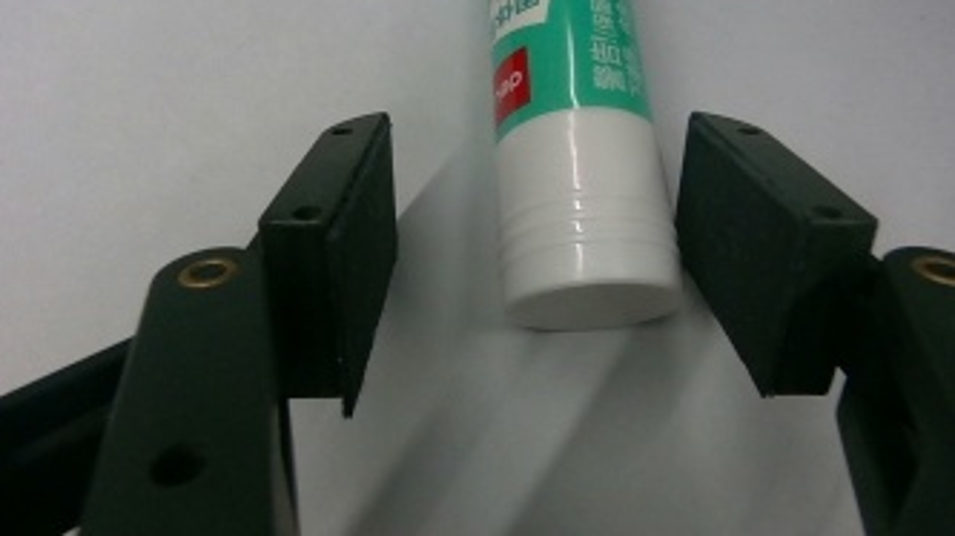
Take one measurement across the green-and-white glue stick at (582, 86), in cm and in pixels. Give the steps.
Physical size ≈ 2.3 cm
Opposite edges: (495, 92), (644, 82)
Size in the image = √((644 - 495)² + (92 - 82)²) = 149 px
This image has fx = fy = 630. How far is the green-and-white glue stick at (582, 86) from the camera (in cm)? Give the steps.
Distance = focal length × physical size / size in the image = 630 × 2.3 / 149 = 9.7 cm
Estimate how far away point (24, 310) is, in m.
0.101
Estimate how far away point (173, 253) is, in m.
0.105
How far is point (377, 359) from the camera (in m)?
0.098
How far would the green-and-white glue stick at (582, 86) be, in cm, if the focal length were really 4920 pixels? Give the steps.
Distance = focal length × physical size / size in the image = 4920 × 2.3 / 149 = 75.9 cm
